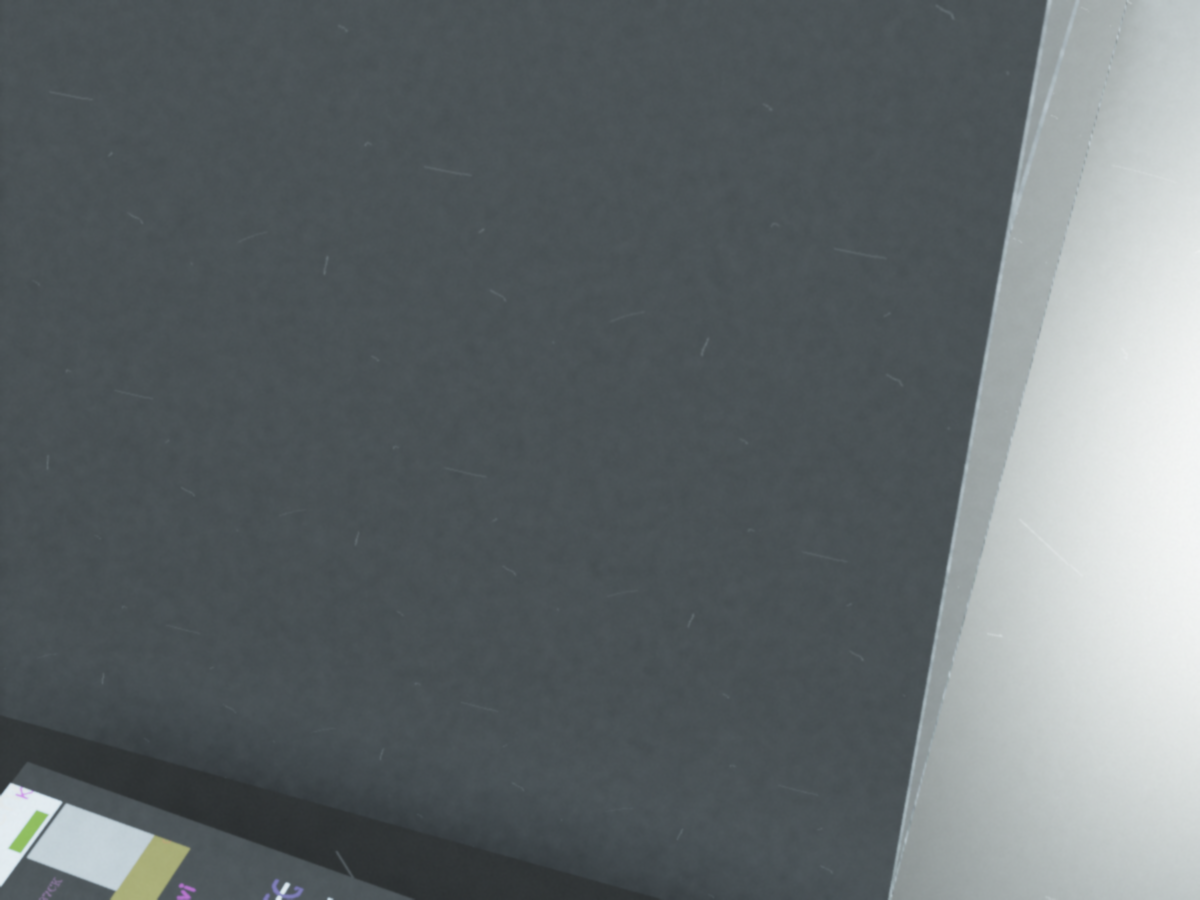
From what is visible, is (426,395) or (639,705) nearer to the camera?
(426,395)

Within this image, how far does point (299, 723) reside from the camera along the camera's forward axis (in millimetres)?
405

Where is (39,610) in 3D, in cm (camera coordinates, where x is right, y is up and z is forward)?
(-11.2, -3.2, 40.8)

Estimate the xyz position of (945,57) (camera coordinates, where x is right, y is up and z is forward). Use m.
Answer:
(0.044, 0.050, 0.259)

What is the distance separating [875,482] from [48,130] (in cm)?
14.0

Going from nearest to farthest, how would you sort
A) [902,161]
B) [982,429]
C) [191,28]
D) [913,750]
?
1. [902,161]
2. [191,28]
3. [913,750]
4. [982,429]

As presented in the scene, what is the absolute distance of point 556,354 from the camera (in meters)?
0.32

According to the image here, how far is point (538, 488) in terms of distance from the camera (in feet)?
1.11

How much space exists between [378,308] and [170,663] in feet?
0.39

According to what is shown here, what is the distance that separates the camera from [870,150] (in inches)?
10.71

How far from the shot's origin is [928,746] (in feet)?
1.40

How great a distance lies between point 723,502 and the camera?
0.33 metres

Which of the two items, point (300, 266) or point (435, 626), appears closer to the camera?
point (300, 266)

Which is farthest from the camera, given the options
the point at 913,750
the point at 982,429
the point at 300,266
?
the point at 982,429

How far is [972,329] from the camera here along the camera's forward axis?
287 mm

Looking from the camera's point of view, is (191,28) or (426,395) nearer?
(191,28)

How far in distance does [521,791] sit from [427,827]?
0.097 feet

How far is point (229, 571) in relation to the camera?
379 mm

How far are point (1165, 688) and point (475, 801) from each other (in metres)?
0.15

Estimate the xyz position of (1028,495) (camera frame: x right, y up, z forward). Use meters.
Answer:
(0.103, -0.011, 0.489)

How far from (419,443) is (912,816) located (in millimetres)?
146

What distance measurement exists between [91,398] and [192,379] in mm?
24

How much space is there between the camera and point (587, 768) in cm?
38.5
